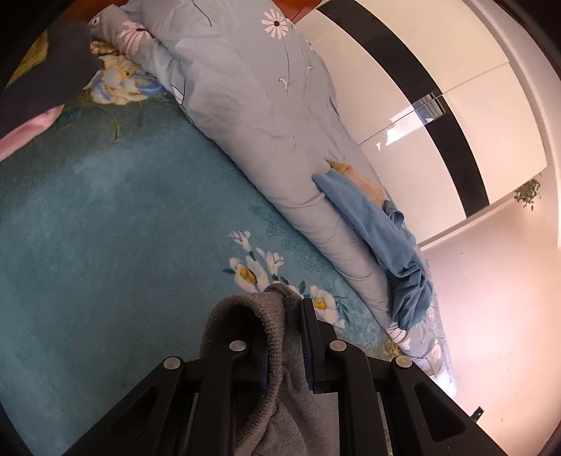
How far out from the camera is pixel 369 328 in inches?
16.04

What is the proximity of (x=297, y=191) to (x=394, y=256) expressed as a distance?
0.246m

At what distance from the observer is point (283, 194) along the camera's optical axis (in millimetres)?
332

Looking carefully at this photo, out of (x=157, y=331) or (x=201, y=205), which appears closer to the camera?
(x=157, y=331)

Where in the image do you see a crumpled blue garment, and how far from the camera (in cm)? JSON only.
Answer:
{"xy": [392, 246], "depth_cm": 40.3}

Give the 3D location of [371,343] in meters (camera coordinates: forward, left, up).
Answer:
(0.388, -0.180, -0.198)

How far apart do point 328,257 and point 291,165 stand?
17.5 centimetres

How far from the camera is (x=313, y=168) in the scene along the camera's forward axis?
41.7cm

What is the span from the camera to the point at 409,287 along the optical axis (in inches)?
16.35

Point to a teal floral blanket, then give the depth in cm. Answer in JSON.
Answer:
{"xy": [105, 227], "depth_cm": 15.0}

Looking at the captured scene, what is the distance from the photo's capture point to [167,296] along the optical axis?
6.90 inches

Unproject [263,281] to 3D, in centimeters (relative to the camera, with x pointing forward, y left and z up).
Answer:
(27.3, 2.6, -4.4)

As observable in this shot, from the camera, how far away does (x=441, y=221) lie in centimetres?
150.0

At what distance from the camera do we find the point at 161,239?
193 millimetres

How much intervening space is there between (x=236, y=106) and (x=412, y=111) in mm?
1489

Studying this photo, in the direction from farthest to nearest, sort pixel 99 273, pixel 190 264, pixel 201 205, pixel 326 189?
pixel 326 189
pixel 201 205
pixel 190 264
pixel 99 273

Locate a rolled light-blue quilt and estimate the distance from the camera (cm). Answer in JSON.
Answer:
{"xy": [252, 115], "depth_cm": 29.6}

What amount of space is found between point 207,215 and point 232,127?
148 mm

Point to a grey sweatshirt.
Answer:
(280, 403)

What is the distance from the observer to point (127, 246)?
0.162 m

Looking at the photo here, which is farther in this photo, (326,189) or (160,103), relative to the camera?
(326,189)
